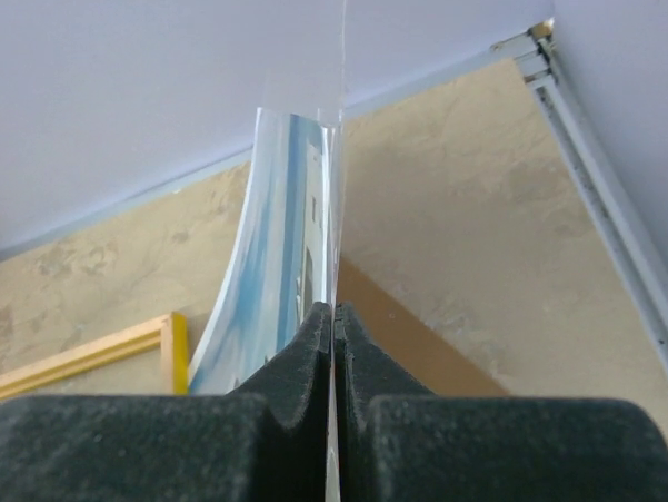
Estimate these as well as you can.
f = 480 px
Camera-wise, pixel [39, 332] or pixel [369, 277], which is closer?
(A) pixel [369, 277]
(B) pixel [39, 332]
A
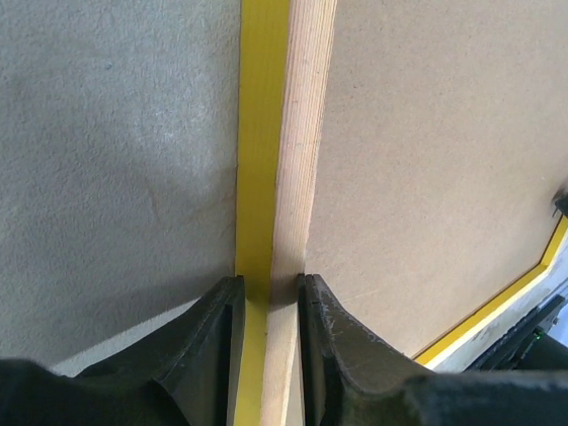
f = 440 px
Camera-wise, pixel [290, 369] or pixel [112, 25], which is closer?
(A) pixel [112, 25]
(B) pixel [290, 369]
A
